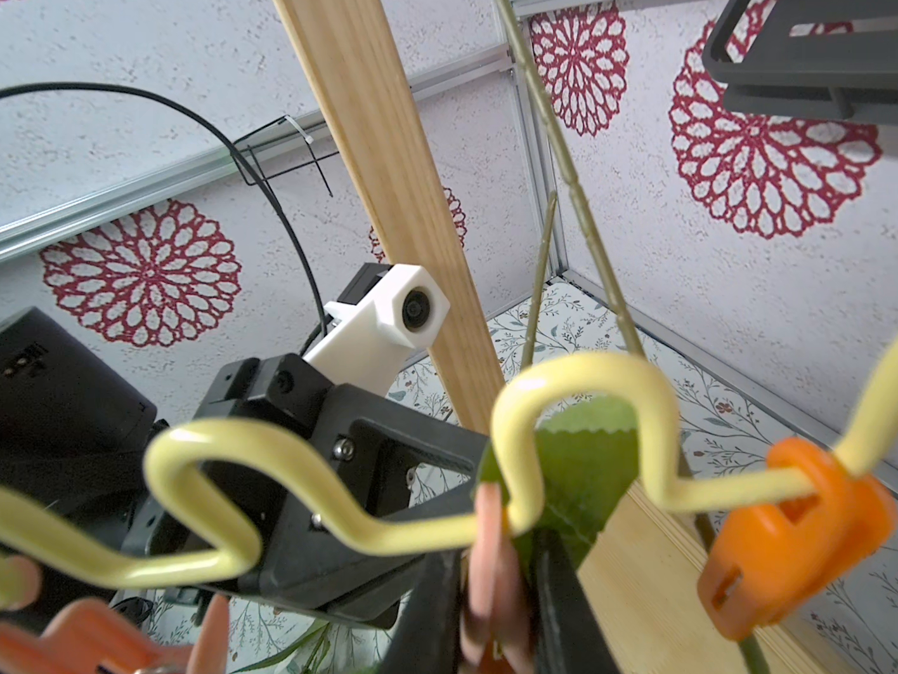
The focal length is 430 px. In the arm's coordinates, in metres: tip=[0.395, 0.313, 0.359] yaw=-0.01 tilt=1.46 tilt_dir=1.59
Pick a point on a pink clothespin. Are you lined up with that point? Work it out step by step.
Pink clothespin: pixel (495, 574)
Spot straight below the gripper: (498, 557)
Error right in the picture ≈ 0.002 m
Error up in the picture ≈ -0.010 m
Picture right, in the arm's axes = (cos(yaw), sin(yaw)) = (cos(-0.01), sin(-0.01)) = (1.000, -0.010)
Picture up, in the arm's axes = (-sin(yaw), cos(yaw)) = (0.010, 1.000)
Move = error right · picture right + error up · picture up = 0.002 · (1.000, -0.010) + (-0.010) · (0.010, 1.000) = (0.002, -0.010) m
Target = tip + move = (0.395, 0.313) + (0.002, -0.010) = (0.397, 0.303) m
Distance to move = √(0.002² + (-0.010)²) = 0.010 m
Lined up (within 0.02 m)? 0.010 < 0.02, so yes
